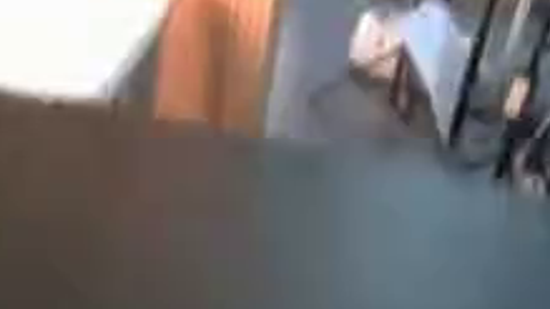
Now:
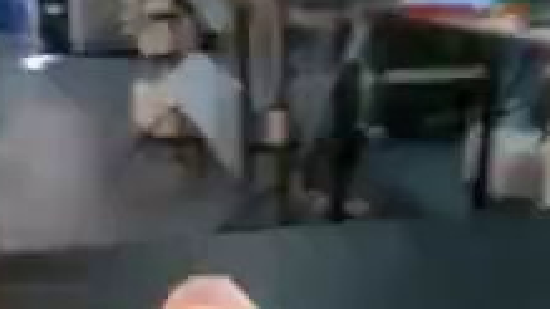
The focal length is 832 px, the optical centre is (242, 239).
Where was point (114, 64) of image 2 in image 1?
out of view
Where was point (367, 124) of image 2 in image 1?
out of view
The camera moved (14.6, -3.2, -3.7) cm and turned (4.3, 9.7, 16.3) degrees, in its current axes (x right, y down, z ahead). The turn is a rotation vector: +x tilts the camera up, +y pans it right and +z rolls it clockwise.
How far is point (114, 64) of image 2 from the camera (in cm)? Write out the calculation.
In image 1: out of view, so can't triangulate
Estimated depth ~ 617.5 cm
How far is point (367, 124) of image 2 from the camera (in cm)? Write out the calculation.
In image 1: out of view, so can't triangulate
Estimated depth ~ 433.2 cm
